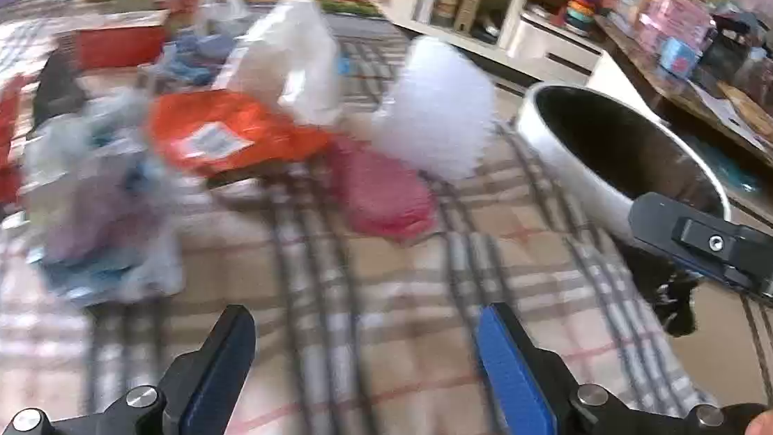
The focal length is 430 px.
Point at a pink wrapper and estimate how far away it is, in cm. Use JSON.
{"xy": [382, 191], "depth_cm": 21.3}
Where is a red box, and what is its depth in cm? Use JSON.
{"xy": [117, 44], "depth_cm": 24.9}
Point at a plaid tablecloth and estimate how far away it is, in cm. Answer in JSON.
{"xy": [361, 393], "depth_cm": 14.5}
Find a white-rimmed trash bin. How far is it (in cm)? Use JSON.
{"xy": [626, 156], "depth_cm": 38.9}
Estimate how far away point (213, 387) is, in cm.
7.9
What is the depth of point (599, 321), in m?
0.193
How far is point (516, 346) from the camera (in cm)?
9.0
